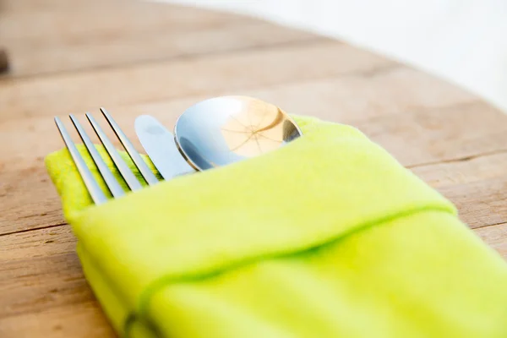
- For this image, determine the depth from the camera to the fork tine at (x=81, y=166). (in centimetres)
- 29.7 centimetres
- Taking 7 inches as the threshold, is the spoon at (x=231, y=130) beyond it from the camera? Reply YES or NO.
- YES
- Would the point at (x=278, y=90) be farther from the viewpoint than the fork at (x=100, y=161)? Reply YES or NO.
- YES
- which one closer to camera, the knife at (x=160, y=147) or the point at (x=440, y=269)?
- The point at (x=440, y=269)
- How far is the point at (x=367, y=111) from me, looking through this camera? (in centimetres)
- 39.9 centimetres
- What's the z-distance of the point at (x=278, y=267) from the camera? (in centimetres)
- 25.3 centimetres
